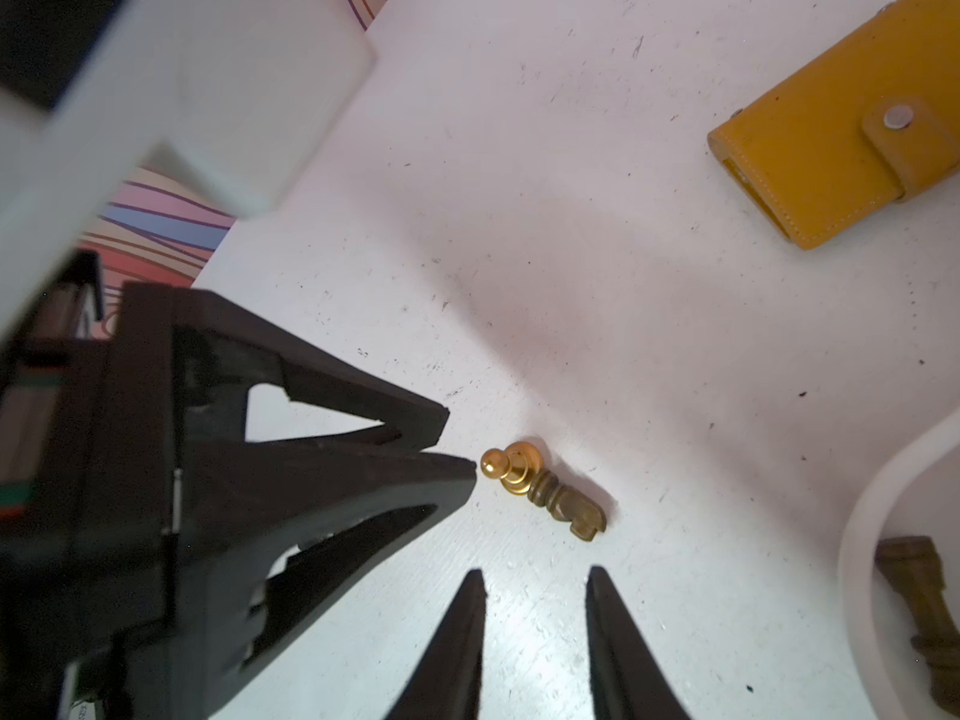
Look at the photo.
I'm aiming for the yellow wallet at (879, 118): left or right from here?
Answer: Horizontally, the yellow wallet at (879, 118) is offset from the gripper to the right.
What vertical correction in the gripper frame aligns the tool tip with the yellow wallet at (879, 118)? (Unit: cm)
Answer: The up/down move of the end effector in its own frame that lines it up with the yellow wallet at (879, 118) is 9.7 cm up.
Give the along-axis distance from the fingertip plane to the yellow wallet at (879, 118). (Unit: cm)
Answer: Ignoring sideways offset, the yellow wallet at (879, 118) is ahead of the fingertips along the gripper's axis by 13.8 cm.
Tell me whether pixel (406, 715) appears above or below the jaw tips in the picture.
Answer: Pixel (406, 715) appears below the jaw tips in the picture.
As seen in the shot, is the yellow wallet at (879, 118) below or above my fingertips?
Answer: In the shot, the yellow wallet at (879, 118) is above the fingertips.
